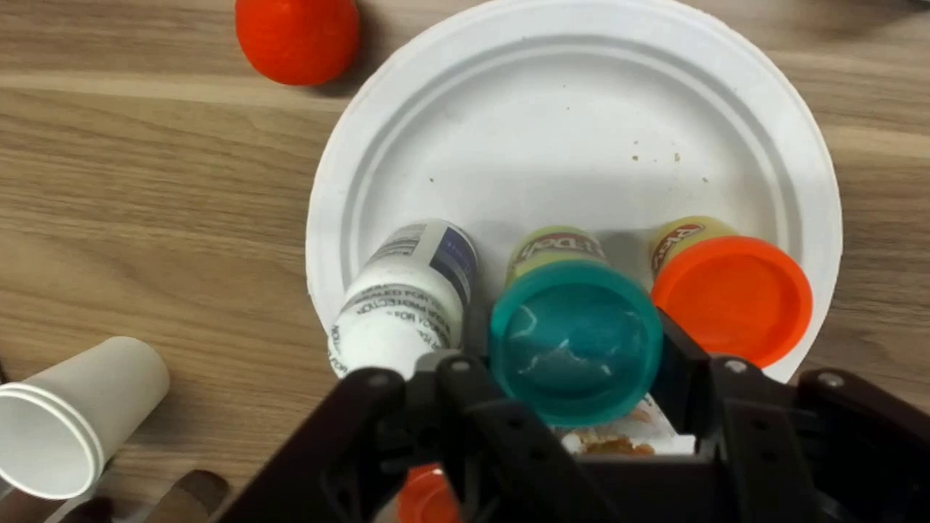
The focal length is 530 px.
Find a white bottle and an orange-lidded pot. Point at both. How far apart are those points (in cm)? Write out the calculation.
White bottle: pixel (410, 290), depth ~ 17.8 cm
Orange-lidded pot: pixel (734, 301), depth ~ 18.4 cm
Offset across the image ~ 11.1 cm
Depth offset = 18.4 - 17.8 = 0.6 cm
Straight-line distance = sqrt(offset across the image**2 + depth offset**2) = sqrt(11.1**2 + 0.6**2) = 11.1 cm
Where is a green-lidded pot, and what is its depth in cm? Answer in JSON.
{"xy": [581, 327], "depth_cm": 15.8}
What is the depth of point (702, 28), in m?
0.183
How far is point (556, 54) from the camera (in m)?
0.200
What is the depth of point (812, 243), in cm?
20.7
